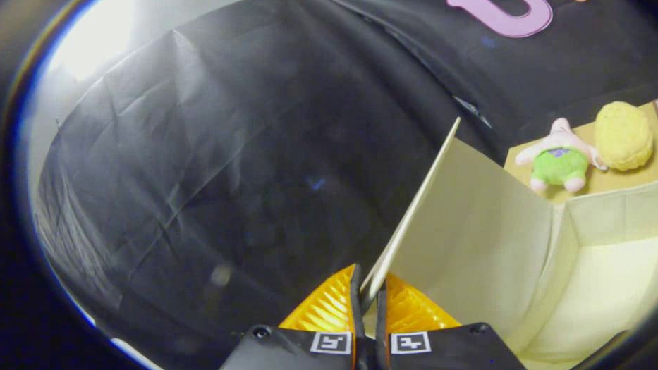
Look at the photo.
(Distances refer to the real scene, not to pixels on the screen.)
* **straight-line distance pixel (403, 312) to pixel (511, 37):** 92.4 centimetres
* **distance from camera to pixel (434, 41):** 68.9 centimetres
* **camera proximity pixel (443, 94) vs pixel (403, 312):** Pixel (403, 312)
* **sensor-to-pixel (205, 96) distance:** 58.1 centimetres
